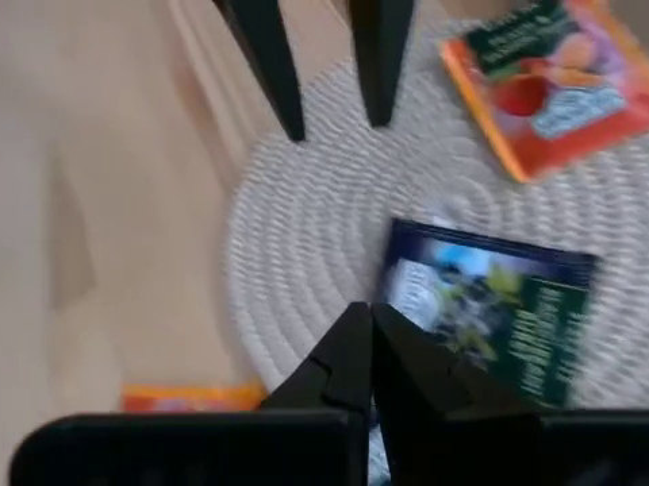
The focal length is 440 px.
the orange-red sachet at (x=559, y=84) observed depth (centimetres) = 17
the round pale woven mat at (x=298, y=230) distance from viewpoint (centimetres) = 20
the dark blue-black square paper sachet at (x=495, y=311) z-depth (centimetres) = 15
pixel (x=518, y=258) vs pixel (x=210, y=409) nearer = pixel (x=518, y=258)
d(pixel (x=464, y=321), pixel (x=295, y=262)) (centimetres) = 8
